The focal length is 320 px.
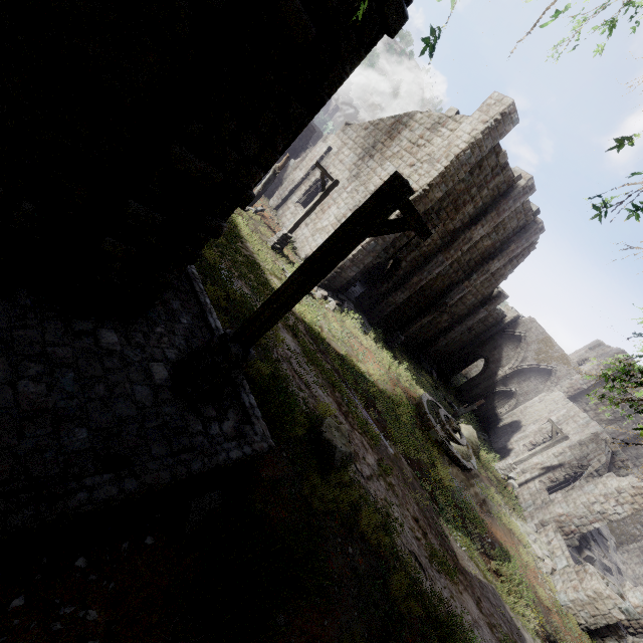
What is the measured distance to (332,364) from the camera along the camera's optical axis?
40.4 feet

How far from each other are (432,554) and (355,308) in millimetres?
14031

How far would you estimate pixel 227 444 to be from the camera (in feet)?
17.7

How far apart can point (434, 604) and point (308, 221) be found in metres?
19.5

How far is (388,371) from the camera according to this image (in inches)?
680

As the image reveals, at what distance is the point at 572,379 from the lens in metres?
28.8

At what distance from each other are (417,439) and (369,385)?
10.1 feet

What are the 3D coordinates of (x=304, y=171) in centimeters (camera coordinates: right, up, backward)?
(-119, 1077, -2305)

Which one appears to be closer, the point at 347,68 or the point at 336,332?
the point at 347,68

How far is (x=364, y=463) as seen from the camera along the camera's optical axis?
9406 millimetres

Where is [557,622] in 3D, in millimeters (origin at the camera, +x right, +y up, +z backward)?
(8616, -11005, -11758)

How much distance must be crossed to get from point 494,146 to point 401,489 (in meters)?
16.2

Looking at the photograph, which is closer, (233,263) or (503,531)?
(233,263)

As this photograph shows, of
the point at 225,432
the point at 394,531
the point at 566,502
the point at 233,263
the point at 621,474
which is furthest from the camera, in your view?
the point at 621,474

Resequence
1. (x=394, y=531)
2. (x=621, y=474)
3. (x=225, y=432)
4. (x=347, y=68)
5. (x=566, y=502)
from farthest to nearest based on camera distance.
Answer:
1. (x=621, y=474)
2. (x=566, y=502)
3. (x=394, y=531)
4. (x=225, y=432)
5. (x=347, y=68)

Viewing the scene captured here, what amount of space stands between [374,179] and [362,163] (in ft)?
6.62

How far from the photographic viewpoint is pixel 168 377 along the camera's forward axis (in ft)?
17.9

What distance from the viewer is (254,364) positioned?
8.75 metres

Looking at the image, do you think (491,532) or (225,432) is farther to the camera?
(491,532)

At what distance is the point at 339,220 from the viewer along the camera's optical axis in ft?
63.8

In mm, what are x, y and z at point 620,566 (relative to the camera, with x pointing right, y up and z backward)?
(21615, -17692, -23250)

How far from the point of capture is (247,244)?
48.6 ft

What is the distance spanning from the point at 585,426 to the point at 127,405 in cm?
2718
